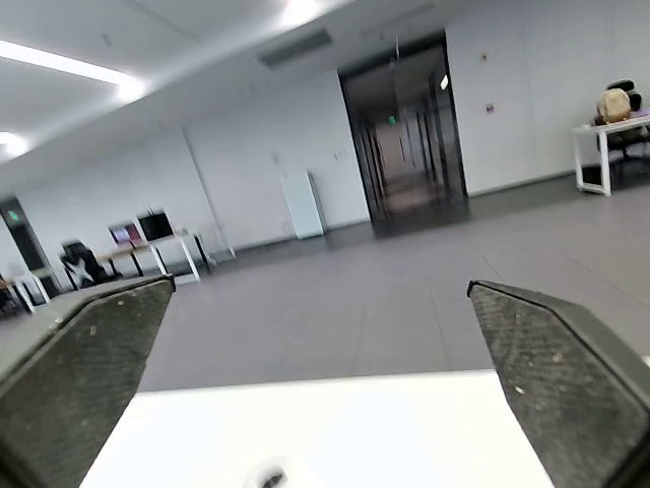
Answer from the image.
true distance pixel 432,472 to pixel 158,309	285 mm.
measured depth of pixel 356,469	291 mm.
d_depth(pixel 432,472, pixel 158,309)	180 mm.
lens-to-pixel 179,447 distance	380 mm.
viewer distance to pixel 67,306	64 mm.
distance from pixel 409,459 to pixel 356,469	50 mm.
depth at pixel 105,356	68 mm.
true distance pixel 105,356 to pixel 67,306	13 mm.
